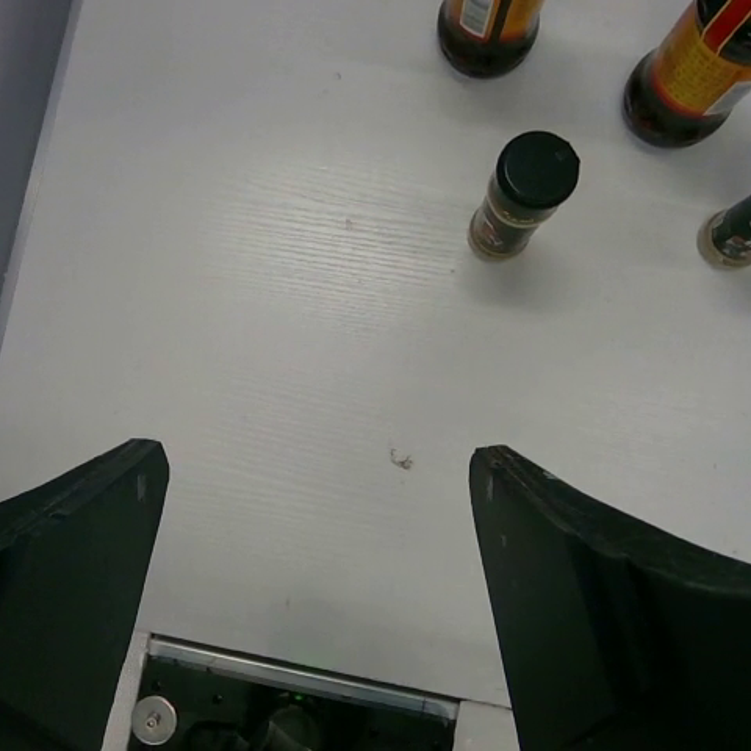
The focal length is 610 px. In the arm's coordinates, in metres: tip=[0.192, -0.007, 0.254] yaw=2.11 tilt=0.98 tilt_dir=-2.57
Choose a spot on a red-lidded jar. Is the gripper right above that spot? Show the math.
Red-lidded jar: at (725, 46)
Where the gripper would land: (346, 449)
Gap right in the picture ≈ 0.190 m
Gap up in the picture ≈ 0.200 m
Picture right, in the arm's axes = (cos(yaw), sin(yaw)) = (cos(2.11), sin(2.11)) = (-0.513, 0.858)
Picture up, in the arm's axes = (-sin(yaw), cos(yaw)) = (-0.858, -0.513)
Move = gap right × picture right + gap up × picture up = 0.190 × (-0.513, 0.858) + 0.200 × (-0.858, -0.513) = (-0.269, 0.060) m
New position = tip + move = (0.192, -0.007) + (-0.269, 0.060) = (-0.077, 0.053) m
Distance to move = √((-0.269)² + 0.060²) = 0.276 m
Lined up (within 0.02 m)? 0.276 ≥ 0.02, so no
